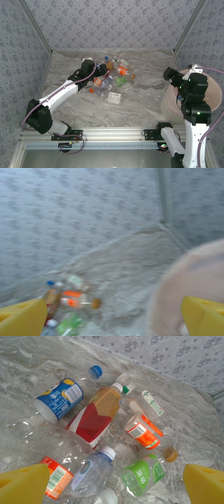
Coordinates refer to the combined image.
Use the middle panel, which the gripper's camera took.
the bin at 196,283 left-right relation to gripper: right
the bin at 196,283 observed depth: 23.2 centimetres
